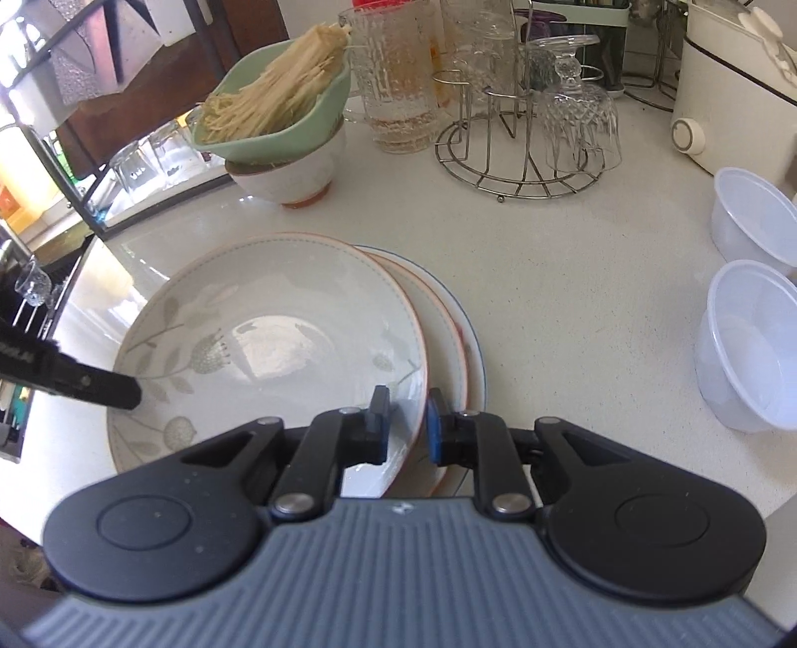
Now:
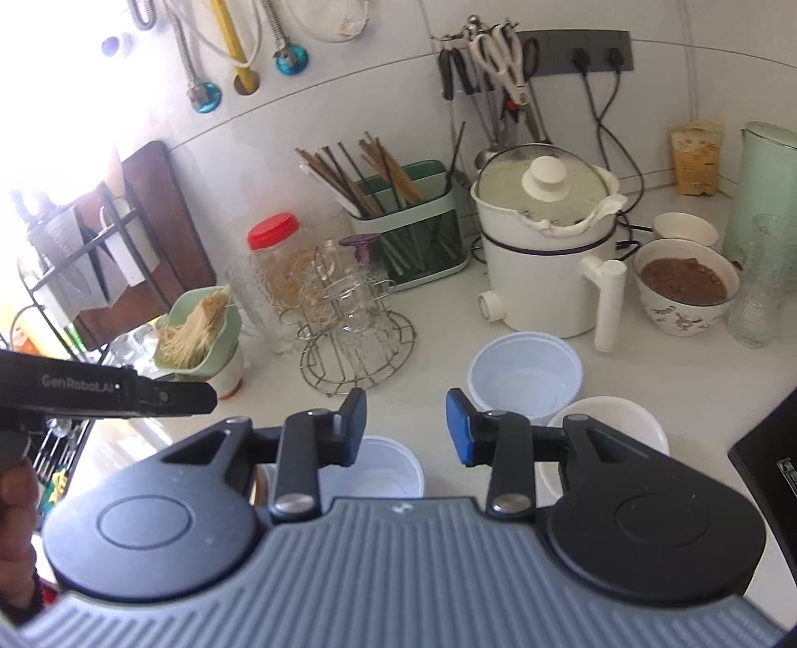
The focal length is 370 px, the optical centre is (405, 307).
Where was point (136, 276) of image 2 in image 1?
[178, 29]
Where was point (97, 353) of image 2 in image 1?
[91, 178]
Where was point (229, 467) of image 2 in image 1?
on the gripper
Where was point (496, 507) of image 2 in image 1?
on the gripper
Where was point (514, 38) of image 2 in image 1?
out of view
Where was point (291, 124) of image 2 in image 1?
out of view
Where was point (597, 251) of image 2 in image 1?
out of view
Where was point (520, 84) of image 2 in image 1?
out of view
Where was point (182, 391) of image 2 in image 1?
moved
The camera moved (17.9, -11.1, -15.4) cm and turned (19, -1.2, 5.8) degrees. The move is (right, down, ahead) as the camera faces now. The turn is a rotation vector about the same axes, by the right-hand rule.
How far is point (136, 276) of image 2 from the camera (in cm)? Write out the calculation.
Same point in image 1: (178, 29)
Lens distortion: too large to triangulate
Estimated depth ≈ 46.5 cm
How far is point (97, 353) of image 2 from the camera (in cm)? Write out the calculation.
Same point in image 1: (91, 178)
Lens distortion: too large to triangulate
Estimated depth ≈ 60.1 cm
